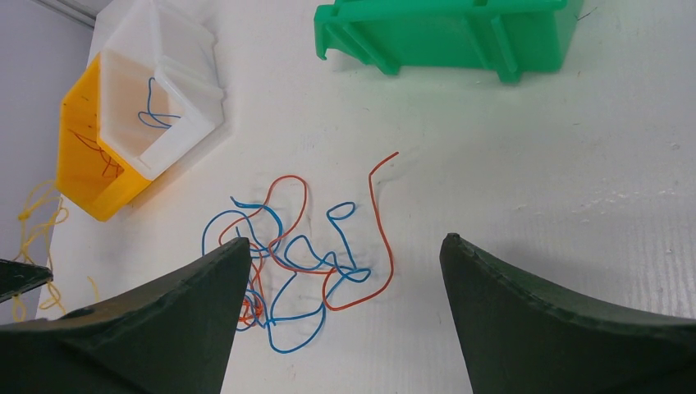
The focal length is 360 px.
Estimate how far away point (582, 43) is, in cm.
20.7
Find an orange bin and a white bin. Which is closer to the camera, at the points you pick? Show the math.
Orange bin: at (86, 193), depth ≈ 45.2 cm
White bin: at (193, 115), depth ≈ 35.2 cm
Depths: 35.2 < 45.2
Answer: white bin
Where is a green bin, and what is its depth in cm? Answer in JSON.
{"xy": [443, 33], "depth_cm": 20.0}
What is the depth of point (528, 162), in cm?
21.1
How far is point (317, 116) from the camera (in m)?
0.318
